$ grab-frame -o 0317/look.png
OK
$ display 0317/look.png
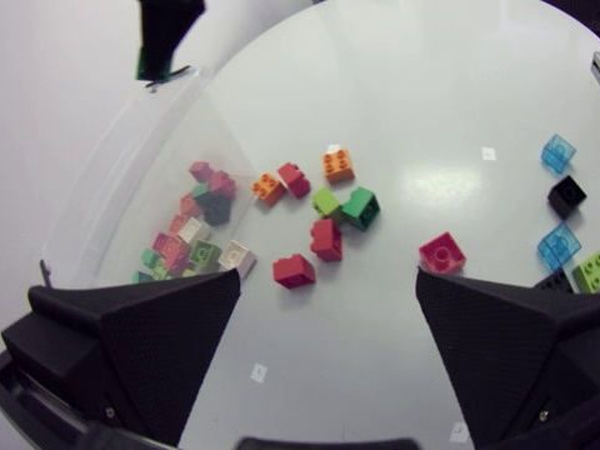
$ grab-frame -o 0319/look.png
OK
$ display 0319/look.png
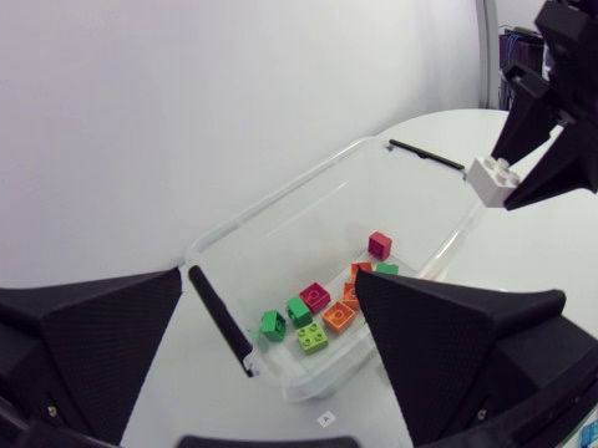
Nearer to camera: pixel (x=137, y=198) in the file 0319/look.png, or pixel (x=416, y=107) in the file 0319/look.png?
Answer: Pixel (x=137, y=198) in the file 0319/look.png.
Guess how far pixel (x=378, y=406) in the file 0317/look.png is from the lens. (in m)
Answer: 0.201 metres.
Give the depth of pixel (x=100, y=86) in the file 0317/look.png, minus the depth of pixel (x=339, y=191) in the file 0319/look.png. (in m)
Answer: 0.090 metres.
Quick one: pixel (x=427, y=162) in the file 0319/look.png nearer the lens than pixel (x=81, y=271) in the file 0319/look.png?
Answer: Yes.
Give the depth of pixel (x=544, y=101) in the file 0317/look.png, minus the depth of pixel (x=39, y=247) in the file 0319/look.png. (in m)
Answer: -0.068 metres.
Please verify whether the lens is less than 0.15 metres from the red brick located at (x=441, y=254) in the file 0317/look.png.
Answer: No.
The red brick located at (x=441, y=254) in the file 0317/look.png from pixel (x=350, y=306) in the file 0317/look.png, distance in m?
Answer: 0.096 metres.
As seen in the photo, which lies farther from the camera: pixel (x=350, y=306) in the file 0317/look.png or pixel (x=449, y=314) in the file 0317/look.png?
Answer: Pixel (x=350, y=306) in the file 0317/look.png.
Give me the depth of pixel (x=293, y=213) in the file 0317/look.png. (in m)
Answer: 0.337 metres.
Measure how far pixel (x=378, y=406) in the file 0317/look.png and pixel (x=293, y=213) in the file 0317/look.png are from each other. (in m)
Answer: 0.230 metres.
